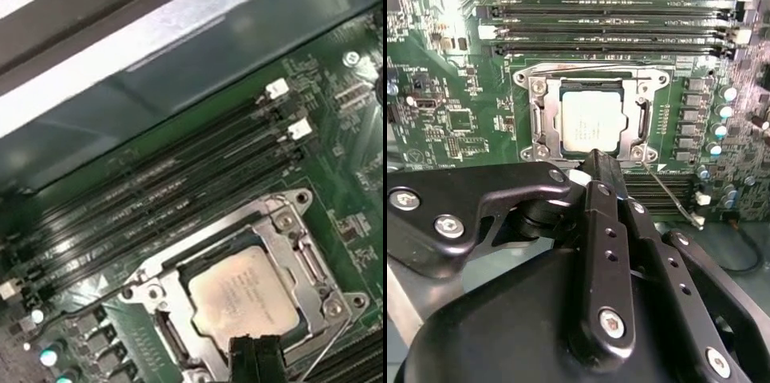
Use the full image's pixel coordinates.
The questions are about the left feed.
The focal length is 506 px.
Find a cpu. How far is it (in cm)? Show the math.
Location: (241, 292)
Endpoints: (195, 325), (280, 283)
Apparent span = √((280 - 195)² + (325 - 283)²) = 95 px
Actual span ≈ 4.4 cm
Distance from the camera = focal length × actual span / apparent span = 506 × 4.4 / 95 = 23.4 cm
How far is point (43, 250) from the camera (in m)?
0.24
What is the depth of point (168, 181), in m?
0.24
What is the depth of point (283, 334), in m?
0.23
